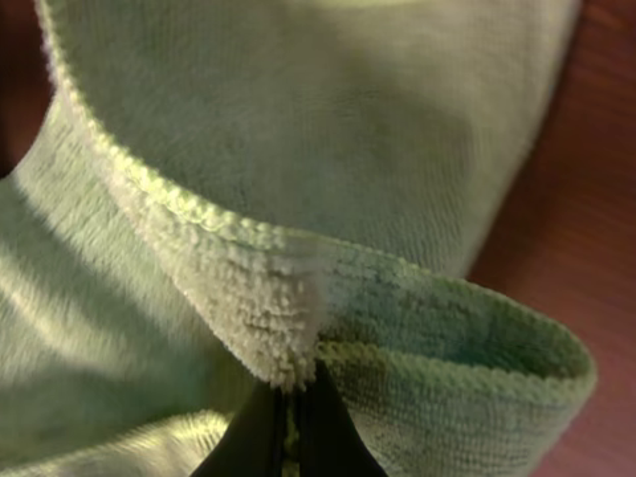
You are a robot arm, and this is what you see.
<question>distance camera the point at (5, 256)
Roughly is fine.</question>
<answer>around 18 cm</answer>
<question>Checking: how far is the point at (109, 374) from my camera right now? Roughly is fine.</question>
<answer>around 18 cm</answer>
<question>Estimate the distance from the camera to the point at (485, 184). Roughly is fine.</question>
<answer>around 17 cm</answer>
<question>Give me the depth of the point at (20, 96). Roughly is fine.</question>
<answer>around 18 cm</answer>
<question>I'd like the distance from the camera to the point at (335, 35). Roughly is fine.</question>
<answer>around 16 cm</answer>
